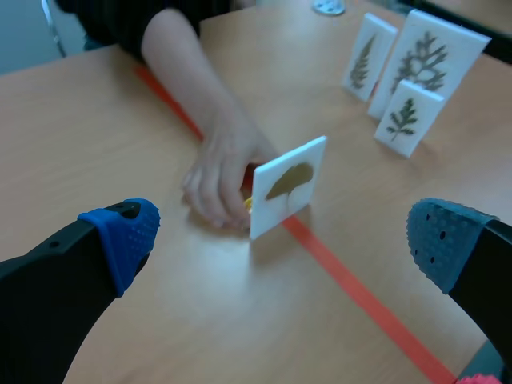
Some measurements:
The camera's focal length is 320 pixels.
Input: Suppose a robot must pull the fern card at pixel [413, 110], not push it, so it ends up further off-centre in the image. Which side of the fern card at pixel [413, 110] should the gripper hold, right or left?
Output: right
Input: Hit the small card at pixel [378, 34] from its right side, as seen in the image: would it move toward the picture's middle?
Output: yes
